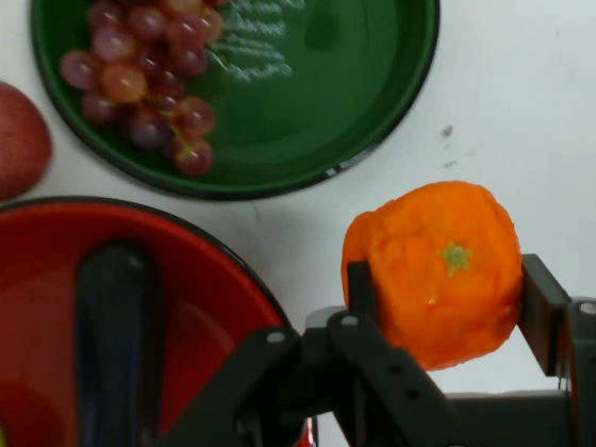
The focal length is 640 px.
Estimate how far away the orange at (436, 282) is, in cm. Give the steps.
Actual size ≈ 5.2 cm
Opposite edges: (404, 195), (465, 361)
Size in the image = √((465 - 404)² + (361 - 195)²) = 177 px
Distance from the camera = focal length · actual size / size in the image = 640 · 5.2 / 177 = 18.8 cm
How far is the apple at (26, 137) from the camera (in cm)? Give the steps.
Actual size ≈ 5.0 cm
Opposite edges: (26, 96), (26, 192)
Size in the image = 192 - 96 = 96 px
Distance from the camera = focal length · actual size / size in the image = 640 · 5.0 / 96 = 33.3 cm
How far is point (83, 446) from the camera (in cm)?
30.5
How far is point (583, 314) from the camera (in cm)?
14.7
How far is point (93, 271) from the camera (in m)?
0.32
